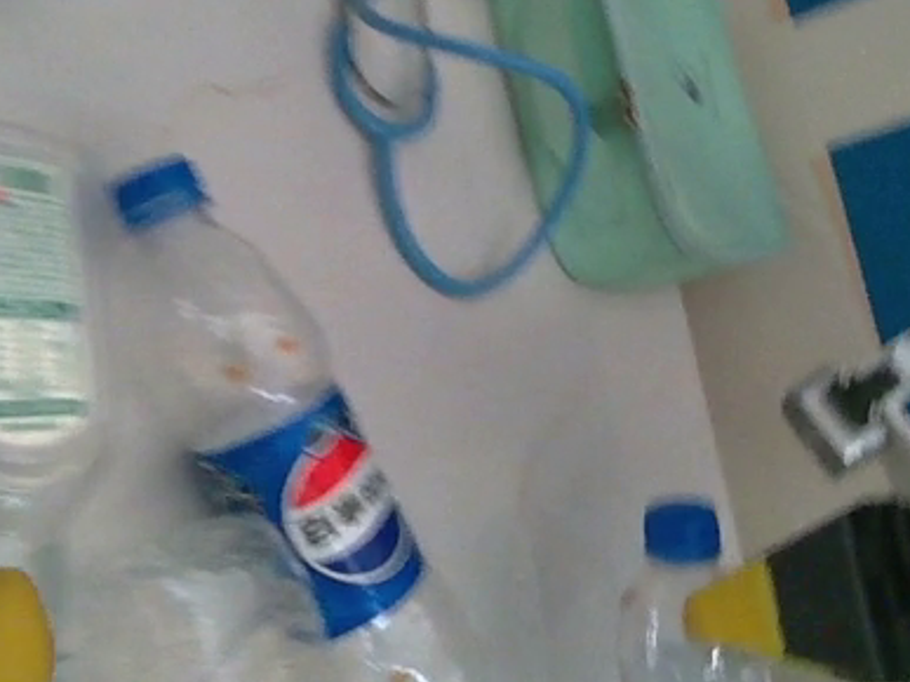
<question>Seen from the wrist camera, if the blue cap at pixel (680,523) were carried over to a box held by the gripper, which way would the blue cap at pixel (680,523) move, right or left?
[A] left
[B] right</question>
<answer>A</answer>
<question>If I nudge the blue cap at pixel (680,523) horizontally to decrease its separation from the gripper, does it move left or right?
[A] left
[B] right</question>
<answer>A</answer>
